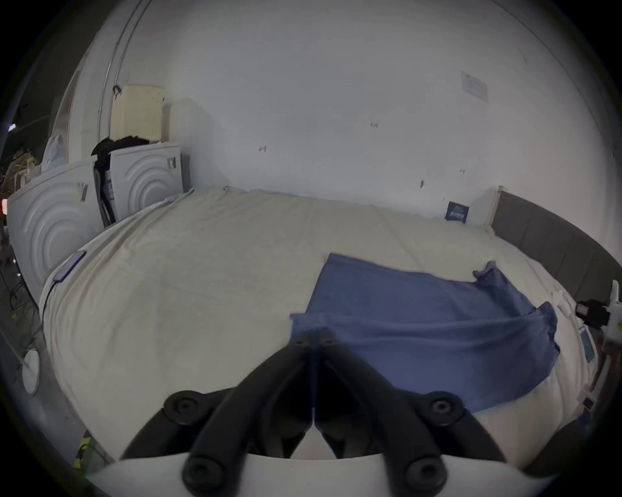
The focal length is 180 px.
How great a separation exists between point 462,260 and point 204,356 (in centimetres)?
67.5

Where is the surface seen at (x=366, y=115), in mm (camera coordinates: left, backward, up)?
(-306, -826, 746)

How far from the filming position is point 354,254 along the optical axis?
0.433 meters

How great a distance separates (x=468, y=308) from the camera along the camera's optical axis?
0.901 ft

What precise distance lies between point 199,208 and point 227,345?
625mm

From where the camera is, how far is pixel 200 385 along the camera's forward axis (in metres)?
0.150

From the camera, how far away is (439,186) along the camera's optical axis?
92.3cm

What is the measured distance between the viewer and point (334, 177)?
102.1 cm

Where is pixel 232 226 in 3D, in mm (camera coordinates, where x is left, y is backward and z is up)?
(235, -519, 69)

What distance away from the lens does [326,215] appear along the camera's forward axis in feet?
2.203

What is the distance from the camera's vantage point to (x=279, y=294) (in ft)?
0.973

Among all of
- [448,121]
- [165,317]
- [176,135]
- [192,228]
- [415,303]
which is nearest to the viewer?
[165,317]

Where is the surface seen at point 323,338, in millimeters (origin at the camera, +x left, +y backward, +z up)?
(-7, -95, -50)

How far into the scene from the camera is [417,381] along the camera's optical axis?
0.546ft

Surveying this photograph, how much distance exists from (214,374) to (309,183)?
105.3 cm

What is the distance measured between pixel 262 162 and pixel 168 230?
2.535 feet

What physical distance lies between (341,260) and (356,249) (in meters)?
0.079

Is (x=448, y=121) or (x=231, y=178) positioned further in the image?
(x=231, y=178)

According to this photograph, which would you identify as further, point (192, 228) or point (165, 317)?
point (192, 228)

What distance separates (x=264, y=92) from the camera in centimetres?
83.1

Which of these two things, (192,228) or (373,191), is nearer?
(192,228)

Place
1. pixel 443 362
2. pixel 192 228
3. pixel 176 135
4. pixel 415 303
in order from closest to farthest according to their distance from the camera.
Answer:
pixel 443 362, pixel 415 303, pixel 192 228, pixel 176 135

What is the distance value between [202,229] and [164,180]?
2.716 ft
